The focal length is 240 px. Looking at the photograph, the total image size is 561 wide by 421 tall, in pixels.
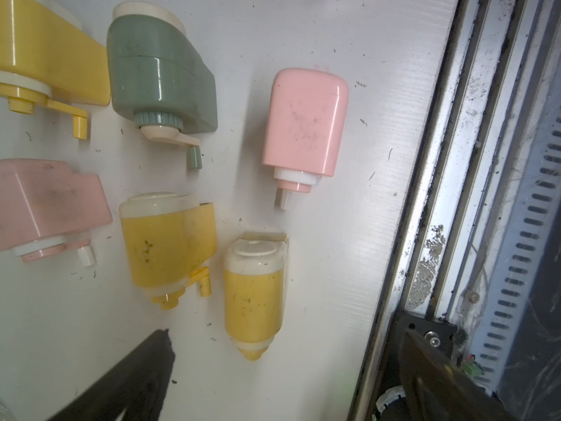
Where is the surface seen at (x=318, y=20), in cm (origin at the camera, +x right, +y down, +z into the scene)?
(3.6, -16.7, 21.9)

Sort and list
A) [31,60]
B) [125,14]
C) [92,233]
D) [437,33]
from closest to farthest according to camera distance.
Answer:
[125,14]
[31,60]
[437,33]
[92,233]

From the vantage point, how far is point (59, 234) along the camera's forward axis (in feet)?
0.67

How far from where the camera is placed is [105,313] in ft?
0.89

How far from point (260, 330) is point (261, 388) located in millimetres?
142

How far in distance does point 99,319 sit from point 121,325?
27 mm

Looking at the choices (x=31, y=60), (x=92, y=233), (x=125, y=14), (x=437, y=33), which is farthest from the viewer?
(x=92, y=233)

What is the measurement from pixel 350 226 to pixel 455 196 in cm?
10.4

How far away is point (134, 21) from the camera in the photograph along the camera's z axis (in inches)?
6.10

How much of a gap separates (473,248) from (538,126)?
118mm

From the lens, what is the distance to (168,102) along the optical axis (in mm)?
167

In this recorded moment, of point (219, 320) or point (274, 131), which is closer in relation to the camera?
point (274, 131)

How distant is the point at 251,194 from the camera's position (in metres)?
0.24

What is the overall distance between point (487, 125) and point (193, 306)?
343 mm

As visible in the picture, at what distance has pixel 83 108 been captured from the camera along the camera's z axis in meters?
0.25

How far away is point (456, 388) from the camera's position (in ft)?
0.20

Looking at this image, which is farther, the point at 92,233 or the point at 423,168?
the point at 92,233

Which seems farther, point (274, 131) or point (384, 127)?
point (384, 127)

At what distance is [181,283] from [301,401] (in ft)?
0.62

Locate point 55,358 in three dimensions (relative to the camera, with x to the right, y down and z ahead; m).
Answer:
(-0.269, 0.165, 0.285)

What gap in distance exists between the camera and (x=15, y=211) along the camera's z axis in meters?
0.18

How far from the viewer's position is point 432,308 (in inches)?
9.23

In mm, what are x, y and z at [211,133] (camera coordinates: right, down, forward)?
(-70, -73, 239)
